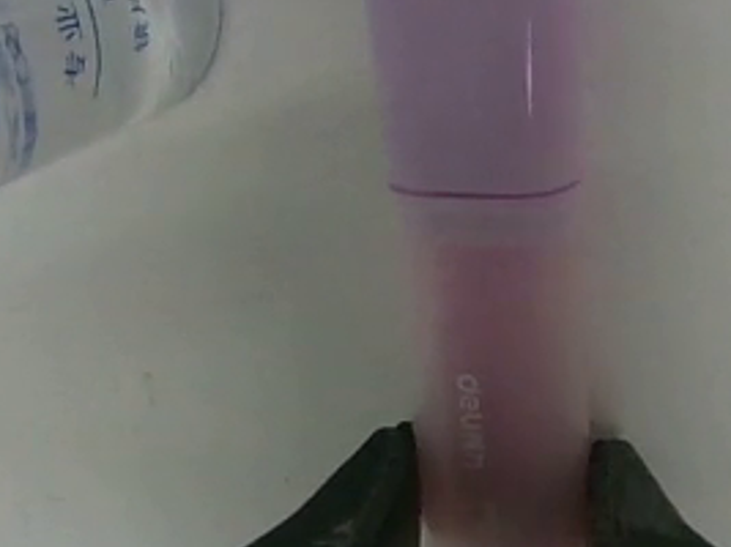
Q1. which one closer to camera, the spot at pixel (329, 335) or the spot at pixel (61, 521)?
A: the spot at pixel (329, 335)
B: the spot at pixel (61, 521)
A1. A

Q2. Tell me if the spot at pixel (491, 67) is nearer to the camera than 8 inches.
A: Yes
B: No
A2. A

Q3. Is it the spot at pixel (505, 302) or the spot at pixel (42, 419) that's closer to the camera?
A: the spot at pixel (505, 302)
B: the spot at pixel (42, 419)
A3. A

